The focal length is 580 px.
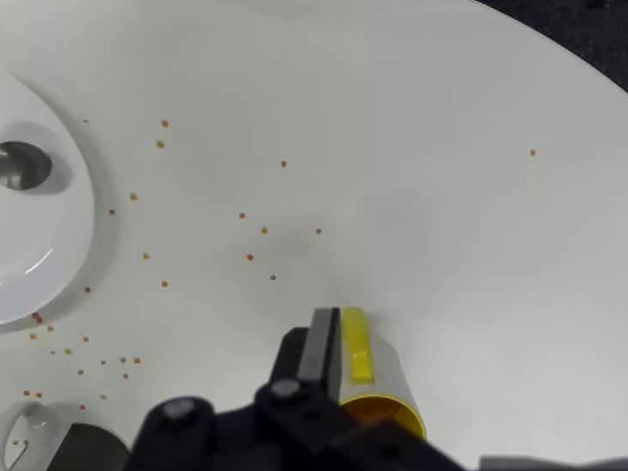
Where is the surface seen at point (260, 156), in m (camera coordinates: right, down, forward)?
(-0.037, -0.057, 0.435)

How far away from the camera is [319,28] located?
411 mm

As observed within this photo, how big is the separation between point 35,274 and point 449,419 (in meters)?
0.35

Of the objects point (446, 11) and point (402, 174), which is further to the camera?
point (402, 174)

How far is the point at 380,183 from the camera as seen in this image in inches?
17.47

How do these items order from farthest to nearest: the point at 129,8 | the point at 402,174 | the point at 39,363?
the point at 39,363
the point at 402,174
the point at 129,8

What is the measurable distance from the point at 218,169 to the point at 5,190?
0.14 m

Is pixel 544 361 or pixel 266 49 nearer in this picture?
pixel 266 49

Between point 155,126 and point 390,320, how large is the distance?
0.758ft

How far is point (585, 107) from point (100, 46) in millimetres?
351

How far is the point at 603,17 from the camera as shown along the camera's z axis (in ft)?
3.73

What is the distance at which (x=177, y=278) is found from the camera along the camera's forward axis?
459mm

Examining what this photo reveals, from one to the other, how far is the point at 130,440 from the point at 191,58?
30.8cm

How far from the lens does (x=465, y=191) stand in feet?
1.47

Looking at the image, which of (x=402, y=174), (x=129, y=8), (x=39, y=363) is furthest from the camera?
(x=39, y=363)

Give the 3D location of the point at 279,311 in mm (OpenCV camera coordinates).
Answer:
(-26, 60, 469)

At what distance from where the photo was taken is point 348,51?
41.6cm

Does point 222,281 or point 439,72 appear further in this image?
point 222,281

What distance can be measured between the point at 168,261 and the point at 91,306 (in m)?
0.07

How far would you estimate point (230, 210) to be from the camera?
445 mm

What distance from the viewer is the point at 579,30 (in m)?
1.14

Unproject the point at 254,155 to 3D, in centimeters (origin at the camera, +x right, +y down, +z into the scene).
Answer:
(-4.2, -5.8, 43.4)

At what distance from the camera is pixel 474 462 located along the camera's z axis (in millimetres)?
520
